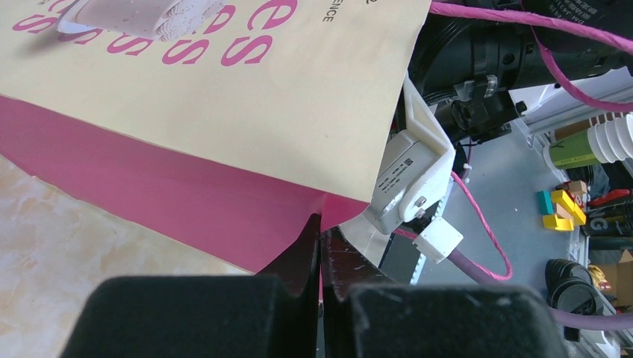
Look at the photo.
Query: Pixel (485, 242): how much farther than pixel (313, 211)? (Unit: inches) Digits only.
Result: 17
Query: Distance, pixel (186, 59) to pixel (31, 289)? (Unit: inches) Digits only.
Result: 9
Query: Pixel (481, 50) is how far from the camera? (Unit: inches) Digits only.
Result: 7
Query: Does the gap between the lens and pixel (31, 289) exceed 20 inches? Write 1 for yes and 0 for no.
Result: 0
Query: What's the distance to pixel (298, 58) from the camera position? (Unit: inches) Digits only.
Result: 5
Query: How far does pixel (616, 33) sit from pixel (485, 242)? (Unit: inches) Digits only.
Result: 19
